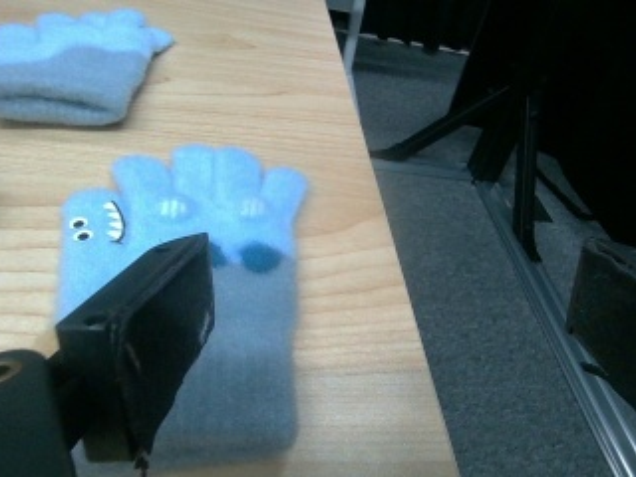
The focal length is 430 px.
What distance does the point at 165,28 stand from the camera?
29.6 centimetres

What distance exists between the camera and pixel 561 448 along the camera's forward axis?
2.447ft

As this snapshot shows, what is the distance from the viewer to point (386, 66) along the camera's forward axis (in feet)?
6.091

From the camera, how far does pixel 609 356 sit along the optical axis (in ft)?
0.248

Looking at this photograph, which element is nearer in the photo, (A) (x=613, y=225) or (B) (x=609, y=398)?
(B) (x=609, y=398)

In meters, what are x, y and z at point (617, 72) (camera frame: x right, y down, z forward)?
(0.735, -0.408, 1.006)

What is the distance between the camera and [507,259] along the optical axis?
1084 millimetres

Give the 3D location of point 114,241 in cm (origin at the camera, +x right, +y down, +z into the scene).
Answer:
(-6.6, 0.1, 14.6)

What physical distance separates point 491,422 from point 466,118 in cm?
81.1

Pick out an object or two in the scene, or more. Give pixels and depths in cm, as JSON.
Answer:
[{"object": "monster-face glove", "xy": [195, 199], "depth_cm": 16.7}]

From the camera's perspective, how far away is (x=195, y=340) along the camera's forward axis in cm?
8.6

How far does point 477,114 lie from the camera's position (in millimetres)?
1188

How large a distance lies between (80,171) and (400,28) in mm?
2146

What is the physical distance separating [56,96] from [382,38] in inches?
83.46

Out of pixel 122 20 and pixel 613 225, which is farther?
pixel 613 225

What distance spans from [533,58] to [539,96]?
0.334ft

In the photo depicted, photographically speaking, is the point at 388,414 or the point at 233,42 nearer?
the point at 388,414

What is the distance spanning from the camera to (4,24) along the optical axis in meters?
0.263
